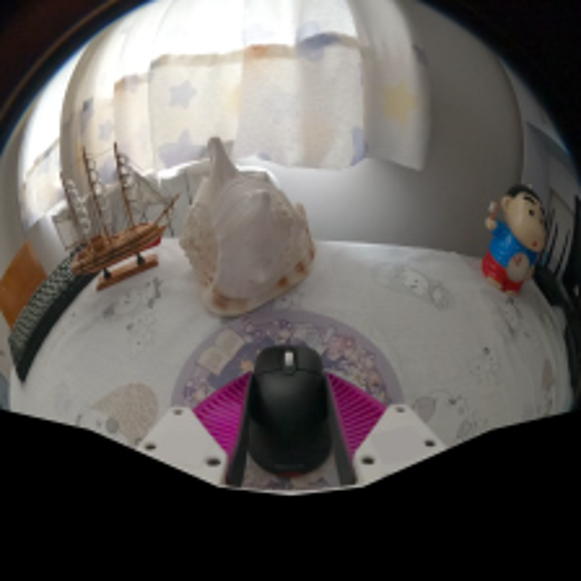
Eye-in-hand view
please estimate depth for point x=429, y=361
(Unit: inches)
The depth is 8.4 inches.

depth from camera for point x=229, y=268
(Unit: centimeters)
24.0 centimeters from the camera.

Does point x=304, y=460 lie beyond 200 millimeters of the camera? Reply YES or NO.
NO

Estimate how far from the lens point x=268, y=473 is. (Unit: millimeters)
Roughly 137 millimeters.

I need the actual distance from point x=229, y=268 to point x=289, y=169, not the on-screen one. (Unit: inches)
Around 15.7 inches.

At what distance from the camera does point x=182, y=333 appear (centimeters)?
24.2 centimeters.

